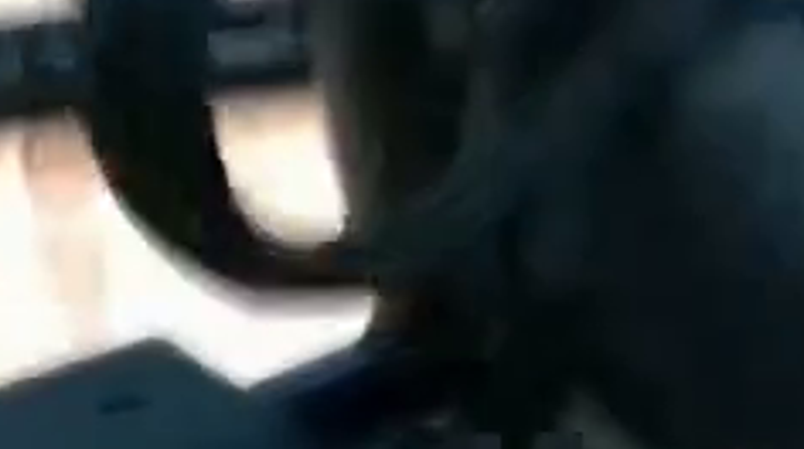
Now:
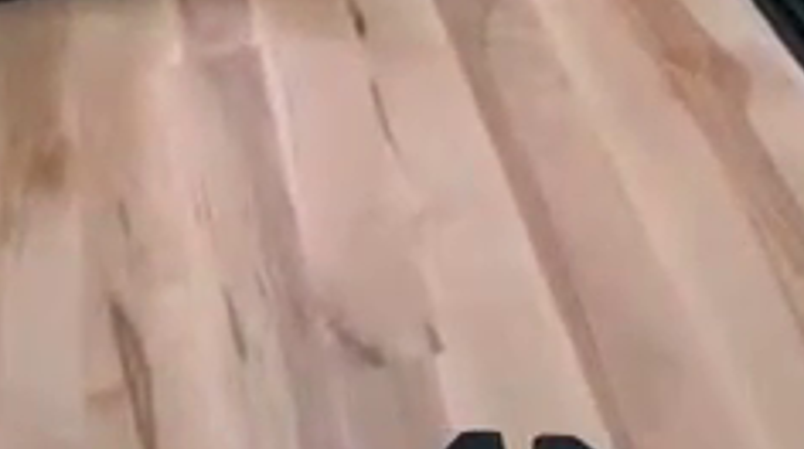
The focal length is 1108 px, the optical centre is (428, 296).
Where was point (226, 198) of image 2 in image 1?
hidden
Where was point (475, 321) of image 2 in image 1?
out of view
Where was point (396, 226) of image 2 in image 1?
out of view
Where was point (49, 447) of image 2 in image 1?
out of view
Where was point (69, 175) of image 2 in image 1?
out of view
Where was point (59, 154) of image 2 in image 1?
out of view
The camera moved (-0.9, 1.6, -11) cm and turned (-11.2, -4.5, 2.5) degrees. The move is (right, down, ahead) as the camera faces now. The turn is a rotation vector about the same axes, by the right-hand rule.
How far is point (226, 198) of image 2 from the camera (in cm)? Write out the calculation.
In image 1: hidden, so can't triangulate
Estimated depth ≈ 45.6 cm
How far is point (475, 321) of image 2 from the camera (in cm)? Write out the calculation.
In image 1: out of view, so can't triangulate
Estimated depth ≈ 40.1 cm
